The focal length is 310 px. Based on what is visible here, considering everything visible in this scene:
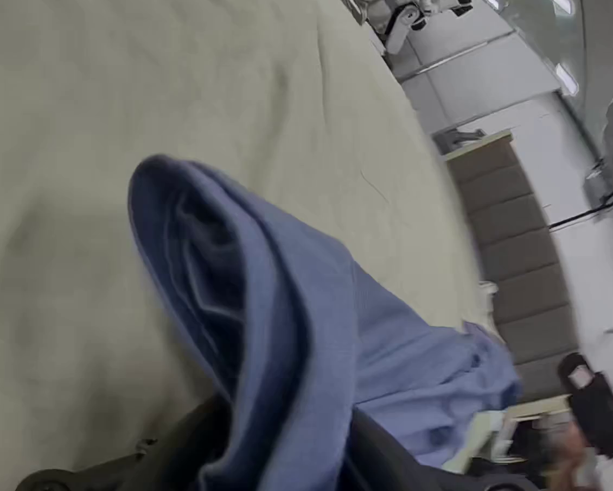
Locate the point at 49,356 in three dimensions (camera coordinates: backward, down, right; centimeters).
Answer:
(-6.5, 3.3, -7.4)

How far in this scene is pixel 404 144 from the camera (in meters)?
0.595

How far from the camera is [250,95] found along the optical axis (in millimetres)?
183

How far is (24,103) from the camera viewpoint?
0.224ft

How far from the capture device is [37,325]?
64 mm

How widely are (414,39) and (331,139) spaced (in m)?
4.294

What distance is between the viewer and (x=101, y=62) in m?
0.097

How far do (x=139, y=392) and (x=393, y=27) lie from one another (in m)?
2.940

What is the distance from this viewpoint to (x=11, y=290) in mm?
60

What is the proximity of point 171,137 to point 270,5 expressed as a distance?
25.2 centimetres

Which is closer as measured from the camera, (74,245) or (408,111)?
(74,245)

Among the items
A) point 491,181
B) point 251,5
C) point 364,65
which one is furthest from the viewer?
point 491,181

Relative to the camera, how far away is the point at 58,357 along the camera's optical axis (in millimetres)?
67

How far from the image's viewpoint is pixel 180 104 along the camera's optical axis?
0.432ft

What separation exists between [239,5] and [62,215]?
23.7 cm

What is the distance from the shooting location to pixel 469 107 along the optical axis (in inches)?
102.65

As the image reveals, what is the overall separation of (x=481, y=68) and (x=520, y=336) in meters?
2.995

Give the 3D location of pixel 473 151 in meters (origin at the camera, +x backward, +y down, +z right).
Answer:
(-1.328, -0.449, 0.823)

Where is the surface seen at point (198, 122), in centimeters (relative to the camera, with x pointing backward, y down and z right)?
(-13.9, -6.1, -5.3)

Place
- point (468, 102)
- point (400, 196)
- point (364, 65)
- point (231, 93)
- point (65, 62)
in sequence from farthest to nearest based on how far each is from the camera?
point (468, 102) → point (364, 65) → point (400, 196) → point (231, 93) → point (65, 62)

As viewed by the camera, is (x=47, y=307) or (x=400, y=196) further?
(x=400, y=196)

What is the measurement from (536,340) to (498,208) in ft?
1.853

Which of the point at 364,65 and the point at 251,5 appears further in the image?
the point at 364,65
